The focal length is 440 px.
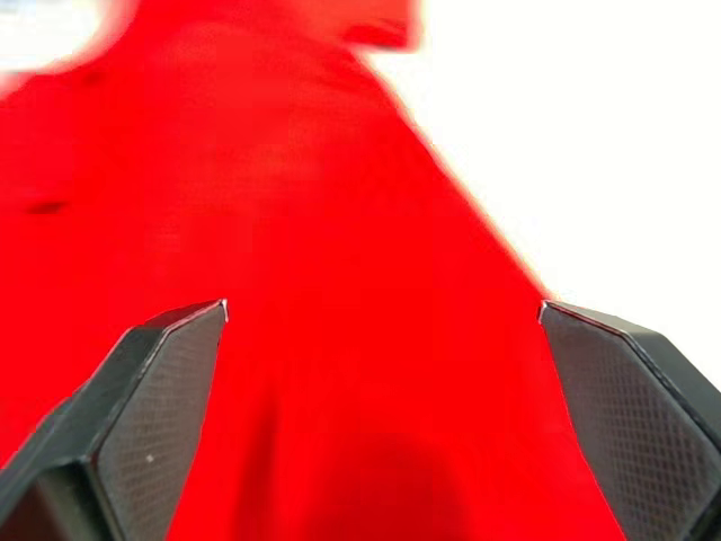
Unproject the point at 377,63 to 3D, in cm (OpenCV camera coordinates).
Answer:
(1.0, -11.5, 24.7)

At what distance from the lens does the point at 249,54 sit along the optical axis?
0.25 meters

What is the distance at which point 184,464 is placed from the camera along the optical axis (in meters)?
0.08

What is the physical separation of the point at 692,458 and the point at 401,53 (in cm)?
24.1

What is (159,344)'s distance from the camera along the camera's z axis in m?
0.07

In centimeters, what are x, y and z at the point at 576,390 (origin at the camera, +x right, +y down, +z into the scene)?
(4.4, 2.5, 8.8)

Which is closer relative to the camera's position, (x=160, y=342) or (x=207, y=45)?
(x=160, y=342)

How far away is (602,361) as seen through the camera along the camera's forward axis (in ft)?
0.25

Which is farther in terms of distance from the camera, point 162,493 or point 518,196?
point 518,196

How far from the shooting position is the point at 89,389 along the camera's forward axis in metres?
0.06

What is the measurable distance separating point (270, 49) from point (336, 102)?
2.27 inches

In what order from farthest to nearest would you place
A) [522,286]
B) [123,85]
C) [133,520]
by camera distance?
[123,85] → [522,286] → [133,520]

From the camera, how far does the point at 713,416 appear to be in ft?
0.19

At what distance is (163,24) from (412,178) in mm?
200

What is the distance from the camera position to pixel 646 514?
0.07 metres

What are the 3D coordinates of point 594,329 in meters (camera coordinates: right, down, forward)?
(0.043, 0.011, 0.080)

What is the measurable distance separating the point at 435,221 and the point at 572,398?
110 millimetres

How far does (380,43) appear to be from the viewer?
0.25 meters

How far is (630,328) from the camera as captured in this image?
7.3 cm

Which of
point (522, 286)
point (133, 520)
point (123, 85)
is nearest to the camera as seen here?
point (133, 520)

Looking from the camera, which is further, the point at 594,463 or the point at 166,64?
the point at 166,64

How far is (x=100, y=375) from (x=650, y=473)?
0.274 ft
